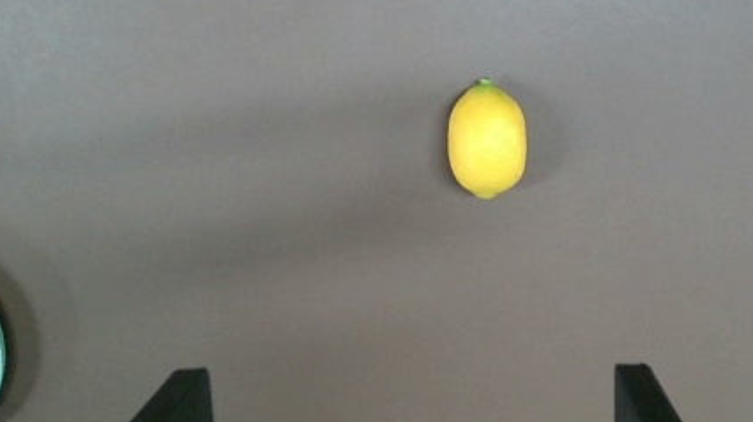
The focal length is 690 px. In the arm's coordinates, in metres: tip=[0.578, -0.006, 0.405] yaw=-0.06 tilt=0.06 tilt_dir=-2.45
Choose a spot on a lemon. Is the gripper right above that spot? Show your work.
Lemon: at (485, 122)
Spot straight below the gripper: (461, 131)
Gap right in the picture ≈ 0.018 m
Gap up in the picture ≈ 0.007 m
Picture right, in the arm's axes = (cos(yaw), sin(yaw)) = (cos(-0.06), sin(-0.06)) = (0.998, -0.060)
Picture up, in the arm's axes = (-sin(yaw), cos(yaw)) = (0.060, 0.998)
Move = gap right * picture right + gap up * picture up = 0.018 * (0.998, -0.060) + 0.007 * (0.060, 0.998) = (0.018, 0.006) m
Goal = tip + move = (0.578, -0.006) + (0.018, 0.006) = (0.596, 0.000) m
Distance to move = sqrt(0.018^2 + 0.006^2) = 0.019 m
Lined up (within 0.02 m)? 0.019 < 0.02, so yes
